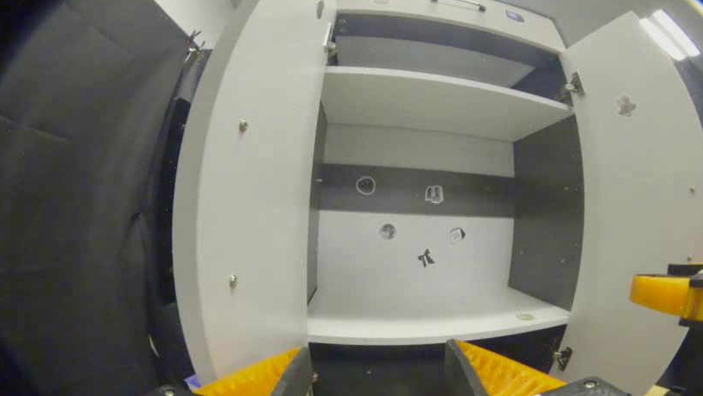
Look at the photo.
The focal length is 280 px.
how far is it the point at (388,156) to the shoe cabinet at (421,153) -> 89 millimetres
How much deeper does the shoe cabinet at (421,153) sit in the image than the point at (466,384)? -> 580 millimetres
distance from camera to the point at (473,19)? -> 443 millimetres
